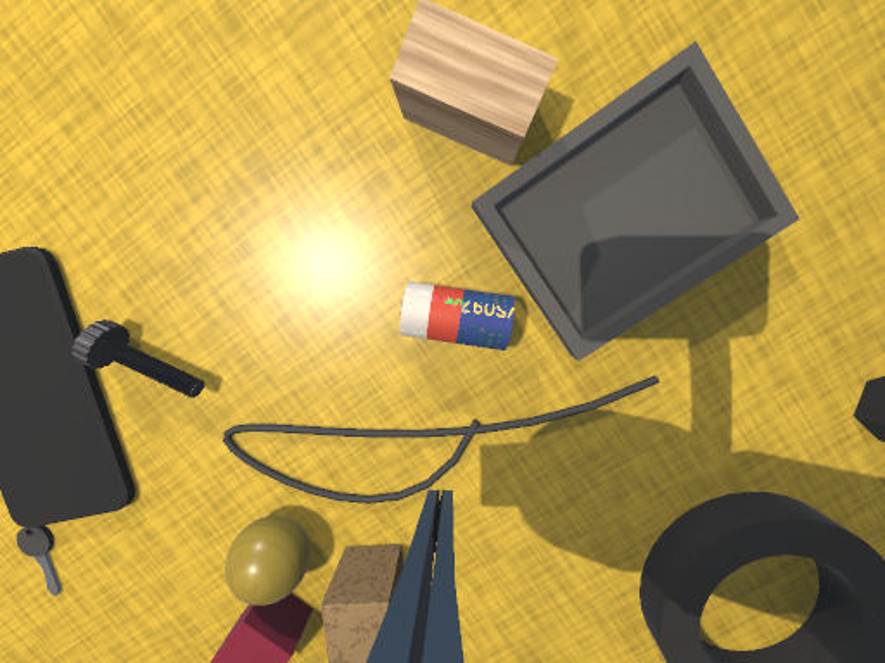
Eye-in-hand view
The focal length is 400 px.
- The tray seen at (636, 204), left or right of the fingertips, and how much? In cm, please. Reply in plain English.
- 9.0 cm to the right, roughly.
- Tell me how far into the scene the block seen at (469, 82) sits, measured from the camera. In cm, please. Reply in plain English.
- The camera is 15.2 cm from the block seen at (469, 82).
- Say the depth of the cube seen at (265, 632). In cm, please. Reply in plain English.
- The depth is 20.2 cm.
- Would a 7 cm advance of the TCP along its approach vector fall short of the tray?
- No
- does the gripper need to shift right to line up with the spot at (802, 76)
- Yes
